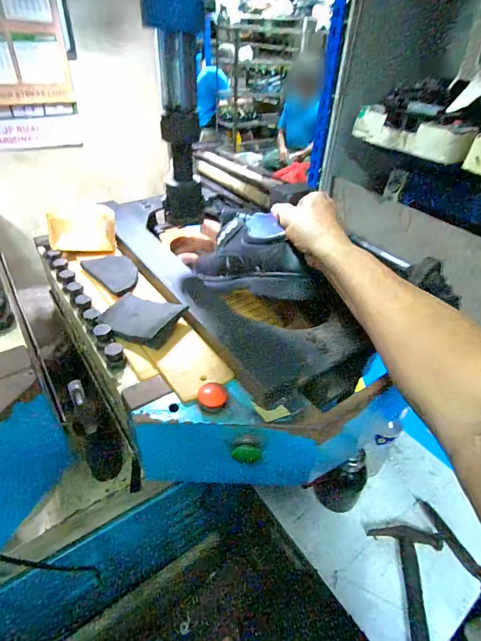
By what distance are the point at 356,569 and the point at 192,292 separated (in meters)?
0.59

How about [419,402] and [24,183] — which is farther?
[24,183]

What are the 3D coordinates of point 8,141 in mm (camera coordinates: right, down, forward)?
(-431, -333, 678)

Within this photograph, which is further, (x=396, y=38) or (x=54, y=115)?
(x=396, y=38)

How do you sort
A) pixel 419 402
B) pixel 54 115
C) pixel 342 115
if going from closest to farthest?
pixel 419 402, pixel 54 115, pixel 342 115

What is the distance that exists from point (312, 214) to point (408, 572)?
66.3cm

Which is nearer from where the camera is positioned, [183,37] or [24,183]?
[183,37]

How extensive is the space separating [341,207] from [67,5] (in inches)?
71.76

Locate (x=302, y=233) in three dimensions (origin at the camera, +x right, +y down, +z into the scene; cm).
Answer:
(7.7, -10.9, 45.6)

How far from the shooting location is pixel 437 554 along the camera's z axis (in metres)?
0.68

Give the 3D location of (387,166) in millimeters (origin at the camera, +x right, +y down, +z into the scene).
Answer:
(756, -793, 1879)

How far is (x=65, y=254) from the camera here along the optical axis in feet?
2.07

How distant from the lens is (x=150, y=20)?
1.255ft

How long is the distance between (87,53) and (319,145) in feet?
5.37

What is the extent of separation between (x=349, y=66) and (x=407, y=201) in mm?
738

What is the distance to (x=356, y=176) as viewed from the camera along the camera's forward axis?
6.779 feet

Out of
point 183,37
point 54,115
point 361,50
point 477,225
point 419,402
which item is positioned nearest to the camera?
point 419,402

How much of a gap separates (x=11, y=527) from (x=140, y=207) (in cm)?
64.1

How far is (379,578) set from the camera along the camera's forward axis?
65.9 cm

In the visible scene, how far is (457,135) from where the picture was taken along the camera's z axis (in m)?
1.53

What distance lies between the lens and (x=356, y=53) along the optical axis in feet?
5.89

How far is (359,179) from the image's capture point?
2053 mm

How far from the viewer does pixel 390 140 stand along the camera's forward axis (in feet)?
5.70
